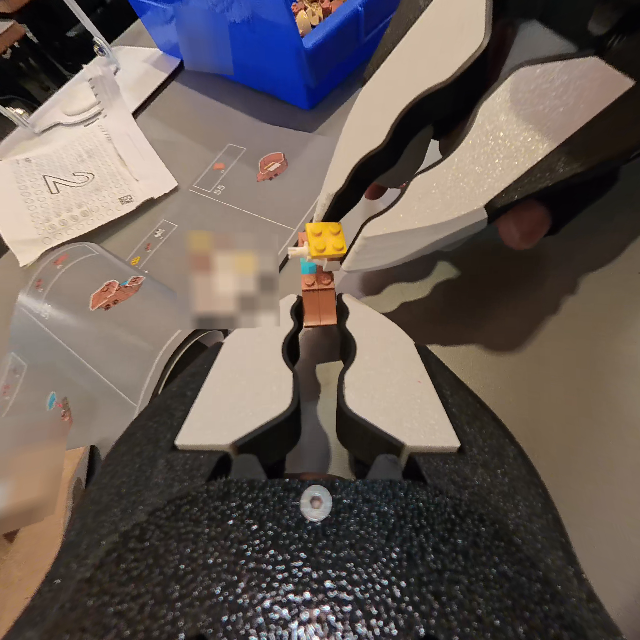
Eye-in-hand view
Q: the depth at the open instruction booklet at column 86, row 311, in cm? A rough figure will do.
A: 16
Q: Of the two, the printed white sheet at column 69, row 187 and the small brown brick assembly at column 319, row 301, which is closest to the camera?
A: small brown brick assembly
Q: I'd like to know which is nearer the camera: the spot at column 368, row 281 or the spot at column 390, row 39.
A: spot at column 390, row 39
